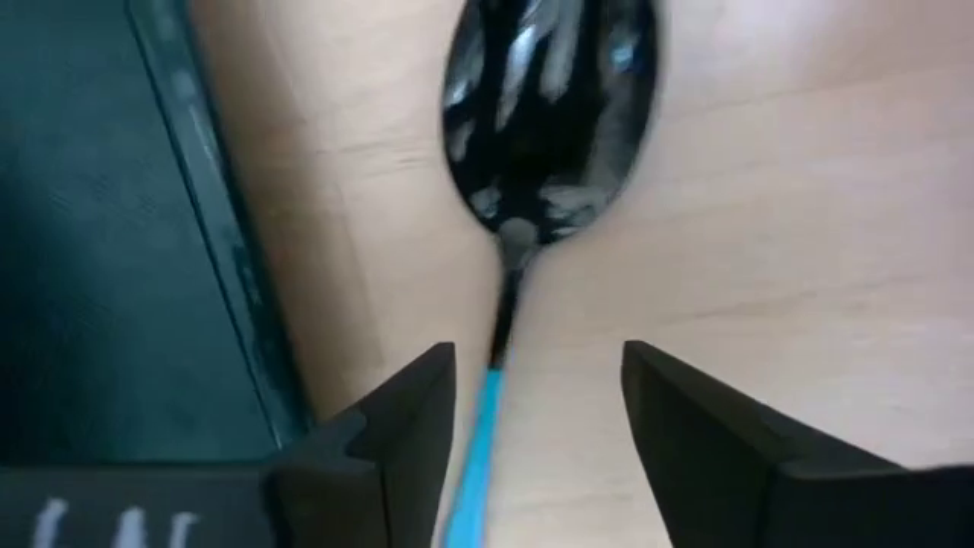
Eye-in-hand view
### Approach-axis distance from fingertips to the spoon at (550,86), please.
About 1.1 cm.

